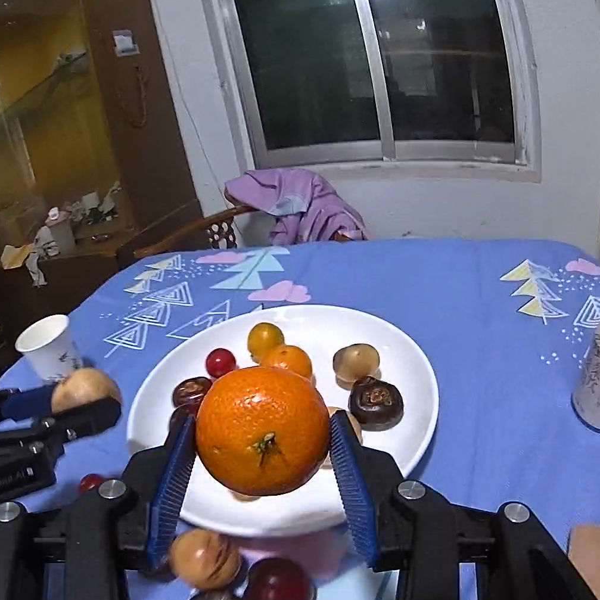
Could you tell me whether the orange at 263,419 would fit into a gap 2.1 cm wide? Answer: No.
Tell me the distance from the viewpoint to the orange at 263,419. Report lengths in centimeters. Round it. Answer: About 11 cm.
